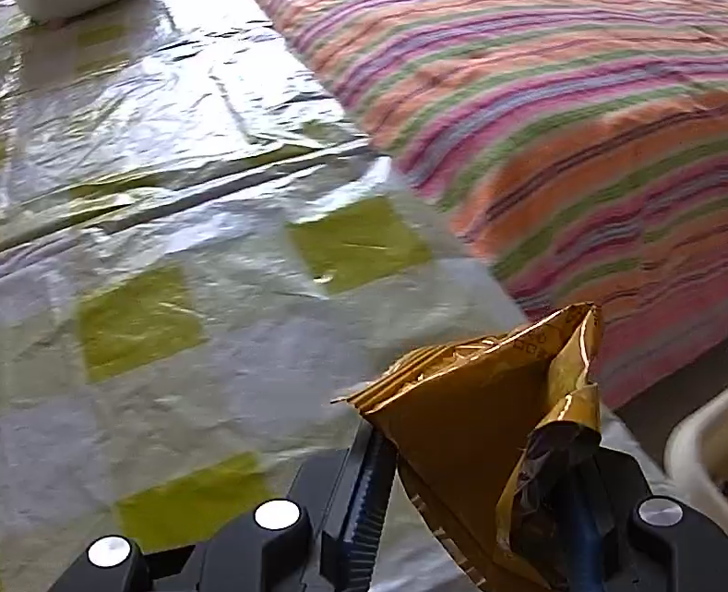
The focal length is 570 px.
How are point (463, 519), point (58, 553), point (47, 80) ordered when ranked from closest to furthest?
point (463, 519)
point (58, 553)
point (47, 80)

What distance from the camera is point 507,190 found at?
339mm

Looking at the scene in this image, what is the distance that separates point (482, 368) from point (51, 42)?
0.643 metres

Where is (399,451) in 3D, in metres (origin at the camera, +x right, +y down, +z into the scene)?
(0.006, 0.030, 0.107)

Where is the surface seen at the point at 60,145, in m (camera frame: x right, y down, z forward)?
(-0.225, -0.102, 0.360)

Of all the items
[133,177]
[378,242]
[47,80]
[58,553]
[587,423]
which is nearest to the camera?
[587,423]

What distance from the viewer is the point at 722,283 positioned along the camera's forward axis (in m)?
0.540

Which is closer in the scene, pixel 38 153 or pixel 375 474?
pixel 375 474

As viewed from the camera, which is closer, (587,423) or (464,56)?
(587,423)

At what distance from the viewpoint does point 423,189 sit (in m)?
0.373

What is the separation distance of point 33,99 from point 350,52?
11.74 inches

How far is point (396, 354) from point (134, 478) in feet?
0.378

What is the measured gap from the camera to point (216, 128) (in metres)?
0.365

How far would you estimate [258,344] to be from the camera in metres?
0.234

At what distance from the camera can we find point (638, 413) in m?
0.625

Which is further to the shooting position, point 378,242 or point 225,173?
point 225,173

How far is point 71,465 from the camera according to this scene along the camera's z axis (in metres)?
0.191

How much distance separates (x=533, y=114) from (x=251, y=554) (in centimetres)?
35.6

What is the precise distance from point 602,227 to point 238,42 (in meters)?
0.358

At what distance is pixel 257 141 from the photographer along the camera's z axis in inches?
13.74

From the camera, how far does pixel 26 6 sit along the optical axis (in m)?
0.549

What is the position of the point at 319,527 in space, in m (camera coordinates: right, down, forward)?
(-0.008, 0.037, 0.085)

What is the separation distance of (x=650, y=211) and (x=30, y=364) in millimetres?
421
